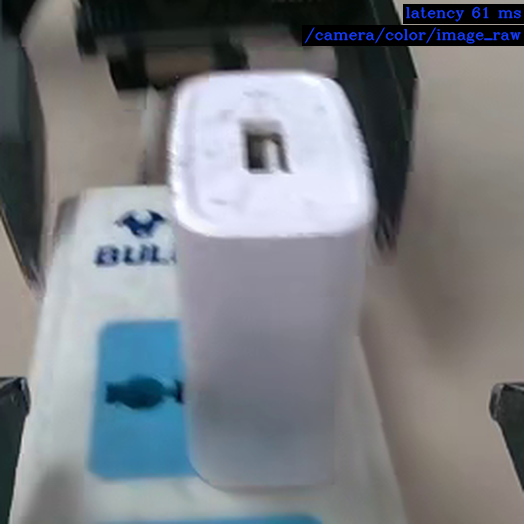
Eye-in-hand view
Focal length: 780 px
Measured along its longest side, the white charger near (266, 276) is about 5.9 centimetres.
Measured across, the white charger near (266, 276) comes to 2.2 centimetres.
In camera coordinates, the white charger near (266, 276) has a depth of 9.1 centimetres.
